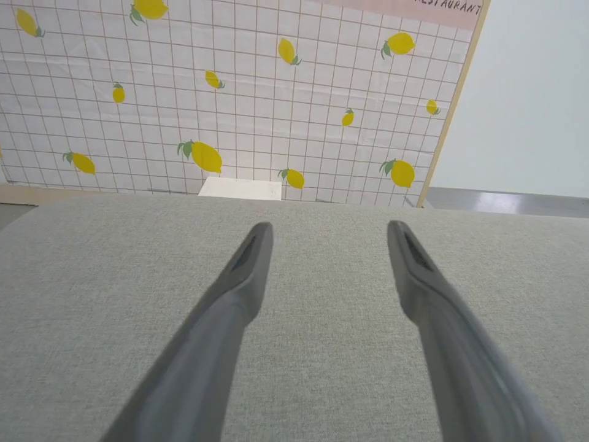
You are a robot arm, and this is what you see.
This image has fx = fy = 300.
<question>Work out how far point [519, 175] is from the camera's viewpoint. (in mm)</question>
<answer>1103</answer>
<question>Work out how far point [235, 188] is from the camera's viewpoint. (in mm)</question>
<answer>872</answer>
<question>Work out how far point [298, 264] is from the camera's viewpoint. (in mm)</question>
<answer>297</answer>
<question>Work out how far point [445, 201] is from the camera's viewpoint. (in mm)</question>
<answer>1166</answer>
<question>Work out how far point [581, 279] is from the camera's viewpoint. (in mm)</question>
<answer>303</answer>
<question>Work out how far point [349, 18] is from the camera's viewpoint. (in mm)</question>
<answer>690</answer>
